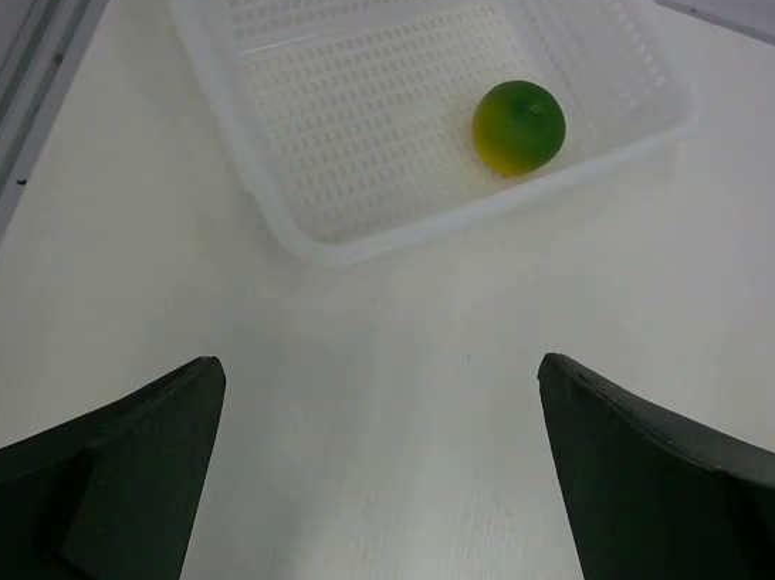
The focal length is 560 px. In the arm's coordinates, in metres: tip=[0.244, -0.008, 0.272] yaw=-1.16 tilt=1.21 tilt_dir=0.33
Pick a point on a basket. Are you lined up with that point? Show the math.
Basket: pixel (345, 70)
Where the gripper would land if it went straight down: (305, 442)
Offset right in the picture: about 0.019 m
Offset up in the picture: about 0.309 m
Picture right, in the arm's axes = (cos(yaw), sin(yaw)) = (cos(-1.16), sin(-1.16)) = (0.399, -0.917)
Picture up, in the arm's axes = (-sin(yaw), cos(yaw)) = (0.917, 0.399)
Move = offset right * picture right + offset up * picture up = 0.019 * (0.399, -0.917) + 0.309 * (0.917, 0.399) = (0.291, 0.106) m
Target = tip + move = (0.244, -0.008) + (0.291, 0.106) = (0.535, 0.098) m
Distance to move = sqrt(0.291^2 + 0.106^2) = 0.310 m
Lined up (within 0.02 m)? 0.310 >= 0.02, so no
